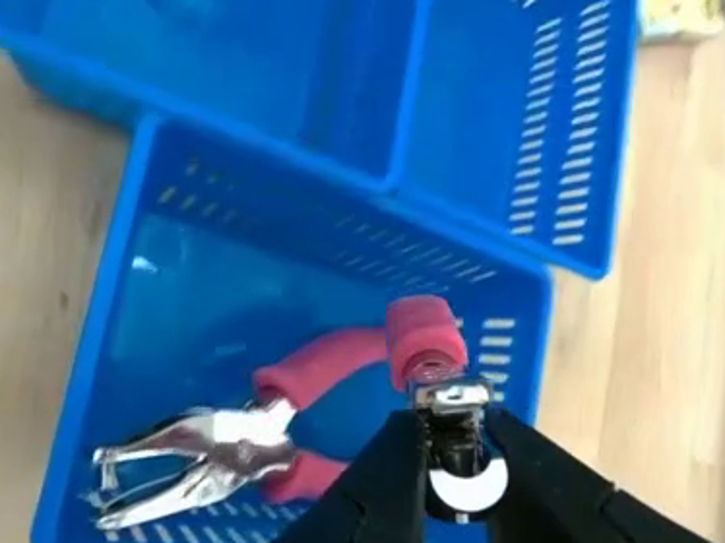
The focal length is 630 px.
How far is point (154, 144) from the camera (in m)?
0.153
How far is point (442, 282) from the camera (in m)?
0.243
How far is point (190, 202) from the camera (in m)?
0.192
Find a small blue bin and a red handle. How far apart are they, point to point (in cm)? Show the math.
Small blue bin: pixel (258, 256), depth ≈ 22.1 cm
Red handle: pixel (349, 350), depth ≈ 20.5 cm
Difference in the image plane ≈ 4.6 cm
Depth difference = 22.1 - 20.5 = 1.6 cm
Straight-line distance = sqrt(difference in the image plane^2 + depth difference^2) = sqrt(4.6^2 + 1.6^2) = 4.9 cm
